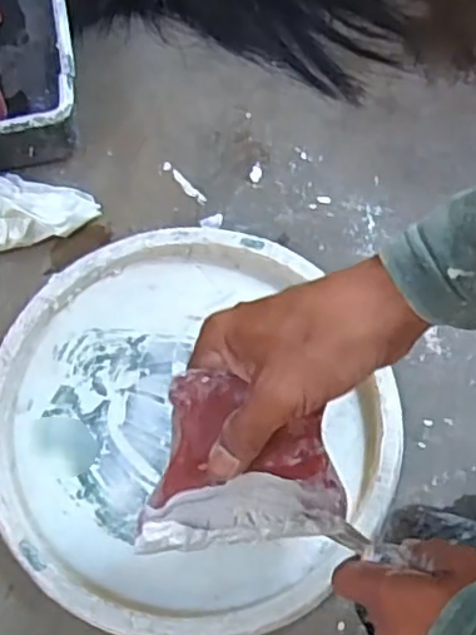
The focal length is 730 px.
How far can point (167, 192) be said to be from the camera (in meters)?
0.610

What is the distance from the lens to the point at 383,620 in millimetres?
384

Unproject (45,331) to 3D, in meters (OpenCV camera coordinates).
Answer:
(-0.146, 0.011, 0.559)

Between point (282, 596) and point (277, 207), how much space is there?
303mm

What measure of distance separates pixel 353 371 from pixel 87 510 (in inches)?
10.34

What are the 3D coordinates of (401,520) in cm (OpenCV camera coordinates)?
(11.7, 14.5, 51.8)

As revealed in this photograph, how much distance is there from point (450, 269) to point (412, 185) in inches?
12.25

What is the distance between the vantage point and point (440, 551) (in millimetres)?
396

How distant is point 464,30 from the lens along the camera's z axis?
669 millimetres

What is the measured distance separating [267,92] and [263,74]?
0.019 meters

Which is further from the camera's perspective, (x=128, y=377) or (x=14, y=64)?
(x=14, y=64)

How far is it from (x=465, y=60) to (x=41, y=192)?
384 millimetres

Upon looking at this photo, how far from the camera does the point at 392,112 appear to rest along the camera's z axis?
64.5 centimetres

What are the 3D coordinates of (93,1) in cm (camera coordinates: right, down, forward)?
(-12.5, -27.2, 65.0)

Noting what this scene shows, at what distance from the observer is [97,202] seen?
0.602 meters

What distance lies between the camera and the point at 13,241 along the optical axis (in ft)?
1.890

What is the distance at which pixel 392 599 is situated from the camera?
382 millimetres

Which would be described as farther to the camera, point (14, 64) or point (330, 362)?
point (14, 64)

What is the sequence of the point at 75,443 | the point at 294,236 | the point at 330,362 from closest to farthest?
1. the point at 330,362
2. the point at 75,443
3. the point at 294,236

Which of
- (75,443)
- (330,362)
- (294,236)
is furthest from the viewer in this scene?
(294,236)

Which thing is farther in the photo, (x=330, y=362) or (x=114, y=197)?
(x=114, y=197)

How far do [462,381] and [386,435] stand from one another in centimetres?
8.3

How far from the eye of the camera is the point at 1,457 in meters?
0.515
